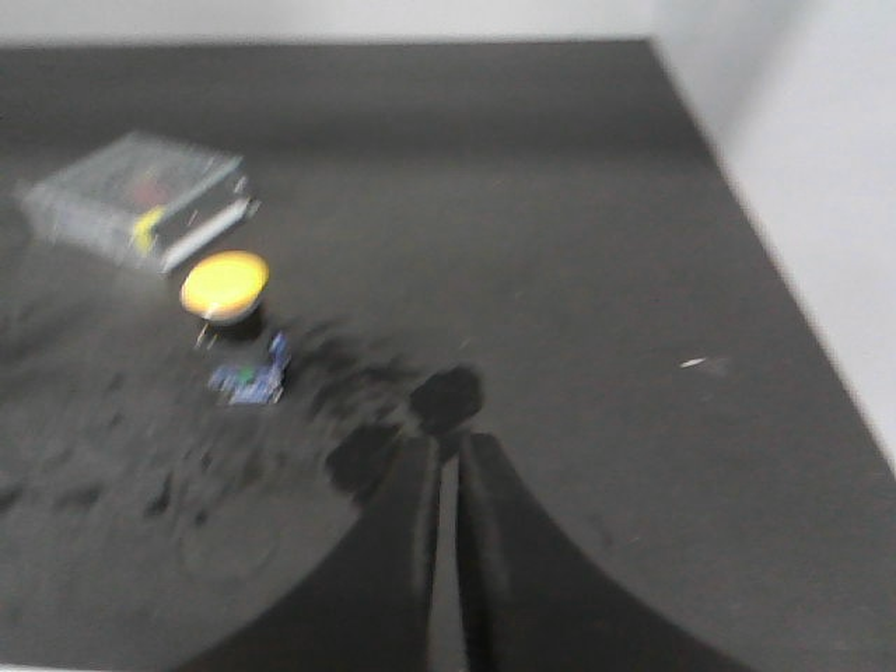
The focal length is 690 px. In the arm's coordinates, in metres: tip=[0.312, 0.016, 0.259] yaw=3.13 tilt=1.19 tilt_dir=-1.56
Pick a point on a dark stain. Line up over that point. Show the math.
Dark stain: pixel (445, 399)
Going straight down, the gripper lands at: (448, 486)
Offset right in the picture: about -0.004 m
Offset up in the picture: about 0.177 m
Picture right, in the arm's axes = (cos(yaw), sin(yaw)) = (cos(3.13), sin(3.13)) = (-1.000, 0.012)
Picture up, in the arm's axes = (-sin(yaw), cos(yaw)) = (-0.012, -1.000)
Move = offset right * picture right + offset up * picture up = -0.004 * (-1.000, 0.012) + 0.177 * (-0.012, -1.000) = (0.002, -0.177) m
Goal = tip + move = (0.312, 0.016) + (0.002, -0.177) = (0.314, -0.161) m
Distance to move = sqrt(0.002^2 + (-0.177)^2) = 0.177 m
Lined up before the move (within 0.02 m)? 0.177 >= 0.02, so no
